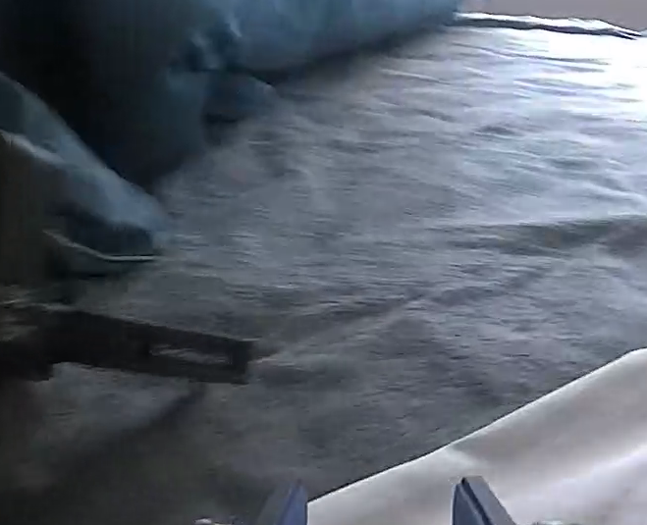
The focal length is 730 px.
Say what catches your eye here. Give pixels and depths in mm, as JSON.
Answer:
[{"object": "grey bedspread", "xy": [470, 199], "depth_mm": 571}]

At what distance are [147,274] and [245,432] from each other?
0.173m

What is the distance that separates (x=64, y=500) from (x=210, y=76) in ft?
1.413

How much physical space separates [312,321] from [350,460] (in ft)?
0.390

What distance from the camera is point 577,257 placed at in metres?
0.475

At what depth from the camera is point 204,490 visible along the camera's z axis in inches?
11.37

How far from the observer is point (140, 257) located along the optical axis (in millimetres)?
470

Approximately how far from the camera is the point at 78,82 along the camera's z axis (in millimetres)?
534

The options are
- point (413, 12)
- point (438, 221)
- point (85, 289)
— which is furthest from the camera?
point (413, 12)

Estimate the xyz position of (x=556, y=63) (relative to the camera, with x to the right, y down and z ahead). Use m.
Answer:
(0.354, -0.313, 1.068)

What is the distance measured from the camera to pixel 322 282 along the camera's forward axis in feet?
1.483

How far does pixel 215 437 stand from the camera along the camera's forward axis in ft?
1.049

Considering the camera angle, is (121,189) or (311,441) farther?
(121,189)

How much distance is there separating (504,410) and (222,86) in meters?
0.473

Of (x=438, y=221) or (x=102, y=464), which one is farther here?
(x=438, y=221)

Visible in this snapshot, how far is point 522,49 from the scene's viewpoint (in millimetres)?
1160

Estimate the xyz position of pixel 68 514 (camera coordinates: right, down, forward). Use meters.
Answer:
(-0.106, 0.101, 0.276)

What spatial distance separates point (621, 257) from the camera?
1.564 feet
